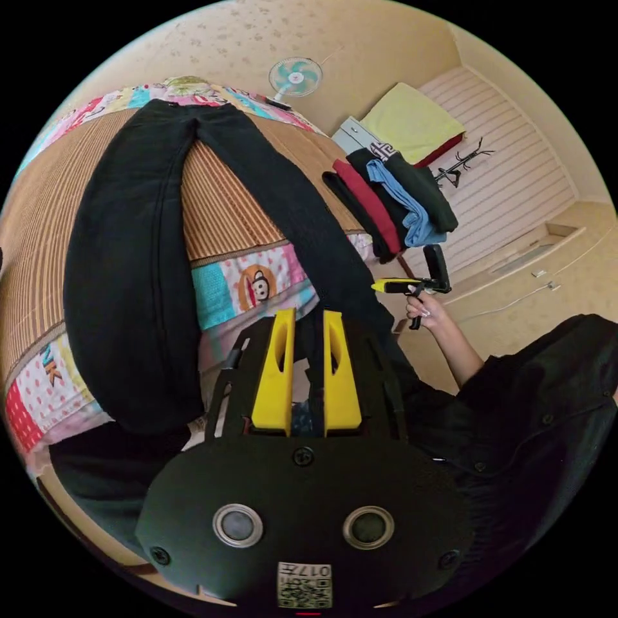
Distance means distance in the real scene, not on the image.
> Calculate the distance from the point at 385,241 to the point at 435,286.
32.6cm
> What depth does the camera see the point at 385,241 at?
61.3cm
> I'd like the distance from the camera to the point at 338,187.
56.5cm
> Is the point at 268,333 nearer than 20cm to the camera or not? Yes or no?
yes
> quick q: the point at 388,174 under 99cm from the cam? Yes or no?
yes
